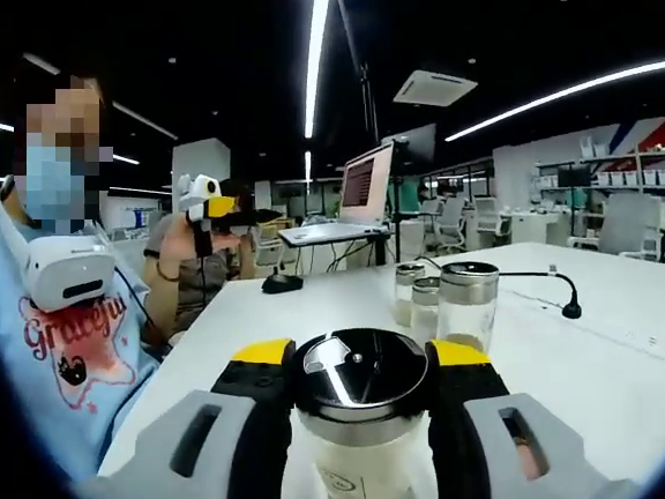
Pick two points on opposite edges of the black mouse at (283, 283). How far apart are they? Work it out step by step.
Actual span: about 9.4 cm
Opposite edges: (263, 283), (303, 283)
Span in the image = 303 - 263 = 40 px
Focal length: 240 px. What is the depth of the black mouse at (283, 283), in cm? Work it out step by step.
Distance = focal length * actual span / span in the image = 240 * 9.4 / 40 = 56.4 cm
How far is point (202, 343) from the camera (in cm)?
27.6
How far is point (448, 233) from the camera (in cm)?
296.6
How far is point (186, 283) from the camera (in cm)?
67.6
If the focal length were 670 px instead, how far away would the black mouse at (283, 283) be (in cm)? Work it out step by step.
Distance = focal length * actual span / span in the image = 670 * 9.4 / 40 = 157.4 cm
